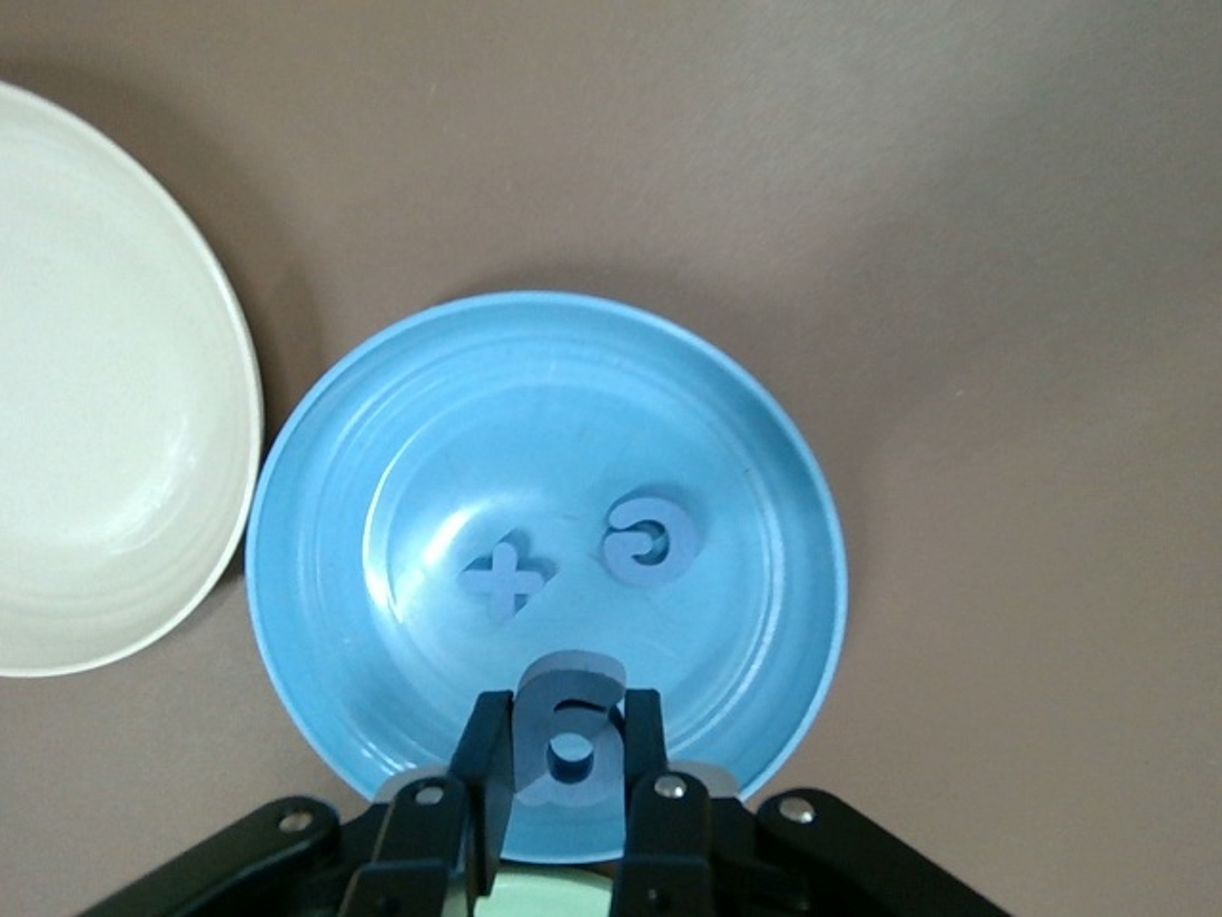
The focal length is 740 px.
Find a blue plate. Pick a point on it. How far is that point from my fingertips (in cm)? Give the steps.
Where the fingertips would meet: pixel (566, 730), depth ~ 16.4 cm
Blue plate: pixel (440, 543), depth ~ 26.6 cm
Forward = object depth - fingertip depth = 26.6 - 16.4 = 10.2 cm
Right of the fingertips ~ -5.2 cm
Down from the fingertips ~ -3.0 cm
Total distance = sqrt(forward**2 + right**2 + down**2) = sqrt(10.2**2 + (-5.2)**2 + (-3.0)**2) = 11.8 cm
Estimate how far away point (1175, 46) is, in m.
0.221
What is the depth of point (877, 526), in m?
0.258
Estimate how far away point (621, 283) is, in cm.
24.7
